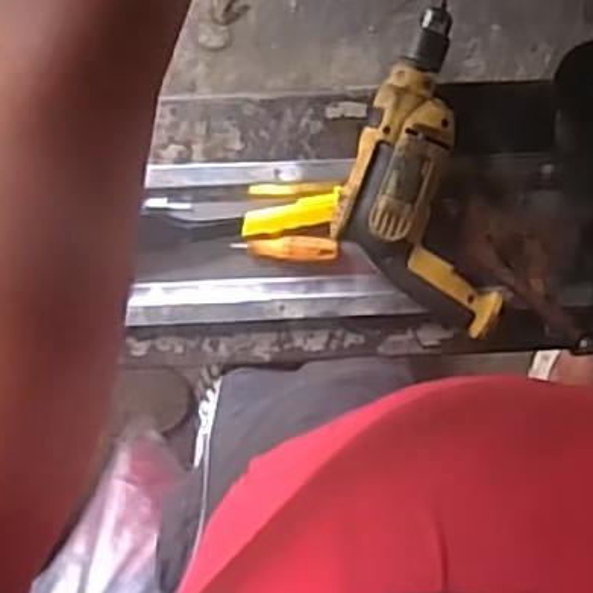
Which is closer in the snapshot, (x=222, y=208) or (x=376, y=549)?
(x=376, y=549)

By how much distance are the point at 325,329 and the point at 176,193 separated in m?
0.199

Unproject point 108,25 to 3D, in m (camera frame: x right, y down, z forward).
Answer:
(-0.057, -0.084, 0.280)

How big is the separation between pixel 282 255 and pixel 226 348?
118 mm

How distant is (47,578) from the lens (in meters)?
1.034

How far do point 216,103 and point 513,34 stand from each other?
602 millimetres

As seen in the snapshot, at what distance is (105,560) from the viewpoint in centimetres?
96.5

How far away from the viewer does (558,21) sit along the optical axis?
4.143 ft

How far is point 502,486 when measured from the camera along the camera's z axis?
345mm

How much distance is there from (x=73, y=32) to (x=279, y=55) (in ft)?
3.588

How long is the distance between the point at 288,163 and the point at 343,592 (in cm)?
59.6

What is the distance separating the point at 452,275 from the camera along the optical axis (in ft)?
2.738

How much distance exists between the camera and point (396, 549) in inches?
13.09

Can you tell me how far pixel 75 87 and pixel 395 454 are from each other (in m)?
0.192

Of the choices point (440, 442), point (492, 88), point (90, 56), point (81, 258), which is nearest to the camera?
point (90, 56)

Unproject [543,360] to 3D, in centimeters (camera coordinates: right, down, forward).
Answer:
(37.6, 9.6, 135.7)

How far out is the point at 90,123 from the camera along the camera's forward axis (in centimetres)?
29.0

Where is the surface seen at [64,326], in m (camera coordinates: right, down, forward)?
(-0.078, 0.009, 0.326)

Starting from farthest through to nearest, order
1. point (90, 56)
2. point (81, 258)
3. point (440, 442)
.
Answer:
point (440, 442) > point (81, 258) > point (90, 56)

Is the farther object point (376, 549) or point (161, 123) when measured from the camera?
point (161, 123)

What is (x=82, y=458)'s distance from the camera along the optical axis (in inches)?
13.67

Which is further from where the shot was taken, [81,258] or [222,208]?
[222,208]

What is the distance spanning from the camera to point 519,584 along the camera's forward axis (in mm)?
312
